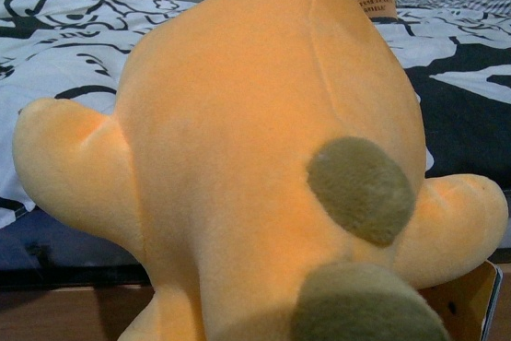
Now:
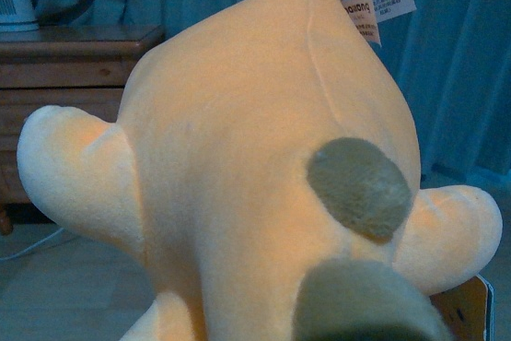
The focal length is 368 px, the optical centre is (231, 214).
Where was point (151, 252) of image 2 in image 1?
[153, 253]
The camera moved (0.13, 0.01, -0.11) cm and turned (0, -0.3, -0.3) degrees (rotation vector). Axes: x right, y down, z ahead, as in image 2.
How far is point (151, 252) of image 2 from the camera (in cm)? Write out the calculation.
In image 1: (153, 253)
Lens distortion: small
With the camera's turn undone = (153, 253) rotated by (0, 0.3, 0.3) degrees = (155, 253)
Shift in x = 155 - 151 = 4 px, too small to triangulate
Depth: about 10.6 cm
